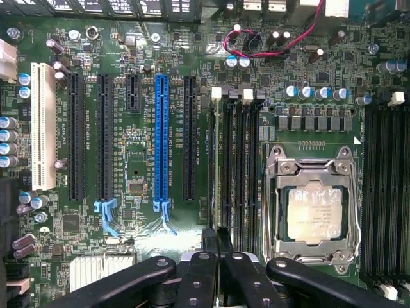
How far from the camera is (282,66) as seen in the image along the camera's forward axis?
7.64 inches

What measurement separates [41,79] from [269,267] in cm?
17.9

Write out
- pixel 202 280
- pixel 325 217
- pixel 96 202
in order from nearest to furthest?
pixel 202 280, pixel 96 202, pixel 325 217

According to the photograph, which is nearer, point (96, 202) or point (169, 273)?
point (169, 273)

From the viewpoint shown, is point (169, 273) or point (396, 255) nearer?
point (169, 273)

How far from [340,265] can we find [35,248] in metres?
0.23

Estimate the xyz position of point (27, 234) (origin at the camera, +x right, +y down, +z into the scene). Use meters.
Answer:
(-0.129, 0.057, 0.182)

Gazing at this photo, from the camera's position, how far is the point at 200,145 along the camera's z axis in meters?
0.19

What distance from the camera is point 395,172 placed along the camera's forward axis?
0.659 feet

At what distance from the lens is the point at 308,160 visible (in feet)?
0.64

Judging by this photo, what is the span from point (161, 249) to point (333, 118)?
165mm

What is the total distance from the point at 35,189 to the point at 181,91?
0.12 meters

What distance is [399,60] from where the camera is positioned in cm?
20.2

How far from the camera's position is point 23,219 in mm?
182

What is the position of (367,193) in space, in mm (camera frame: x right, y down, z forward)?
(130, 29, 200)

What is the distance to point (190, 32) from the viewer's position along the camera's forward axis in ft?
0.62

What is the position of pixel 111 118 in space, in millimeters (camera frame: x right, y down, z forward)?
(-68, -28, 184)

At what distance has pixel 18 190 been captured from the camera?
0.18 m

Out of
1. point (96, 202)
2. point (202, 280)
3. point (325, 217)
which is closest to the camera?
point (202, 280)

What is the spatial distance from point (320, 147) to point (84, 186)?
18.2 centimetres

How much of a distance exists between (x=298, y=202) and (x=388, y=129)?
0.09 m

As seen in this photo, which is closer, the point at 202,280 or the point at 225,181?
the point at 202,280

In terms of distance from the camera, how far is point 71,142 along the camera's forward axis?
0.18 metres
